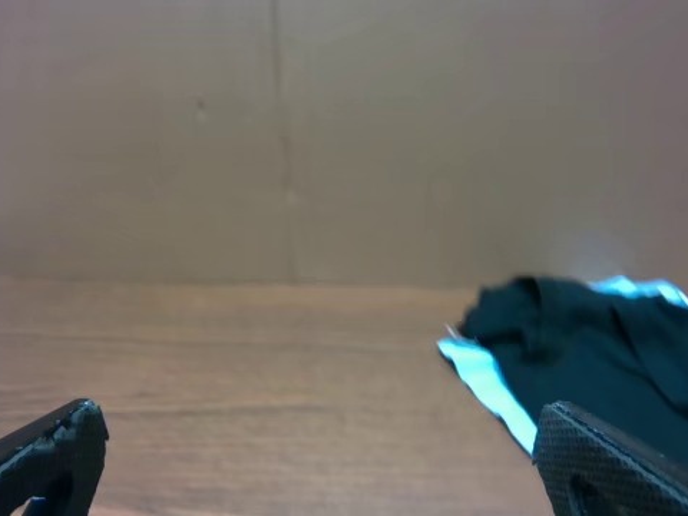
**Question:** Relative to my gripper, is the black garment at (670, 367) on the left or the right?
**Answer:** right

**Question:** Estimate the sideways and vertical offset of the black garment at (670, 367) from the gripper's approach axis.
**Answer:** 0.289 meters to the right, 0.171 meters down

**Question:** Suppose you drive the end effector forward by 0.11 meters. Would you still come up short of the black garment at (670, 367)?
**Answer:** yes

